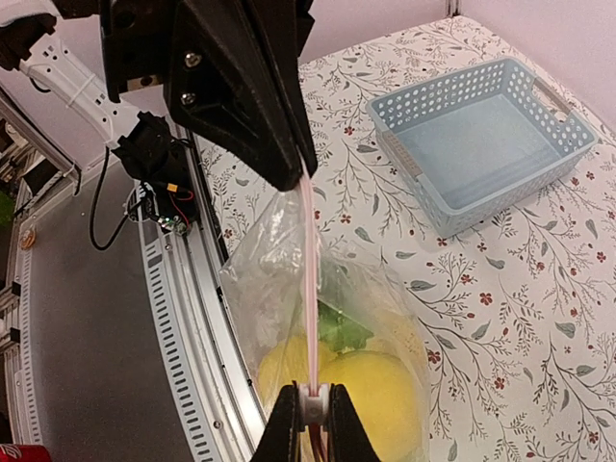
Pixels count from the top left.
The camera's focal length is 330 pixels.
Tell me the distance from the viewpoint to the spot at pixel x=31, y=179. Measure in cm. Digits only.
66
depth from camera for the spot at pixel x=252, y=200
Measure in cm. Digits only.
49
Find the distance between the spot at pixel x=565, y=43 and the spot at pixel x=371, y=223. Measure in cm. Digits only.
55
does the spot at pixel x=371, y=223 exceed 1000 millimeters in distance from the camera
no
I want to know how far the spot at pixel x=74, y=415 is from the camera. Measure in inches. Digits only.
15
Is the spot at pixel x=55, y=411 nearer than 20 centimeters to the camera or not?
no
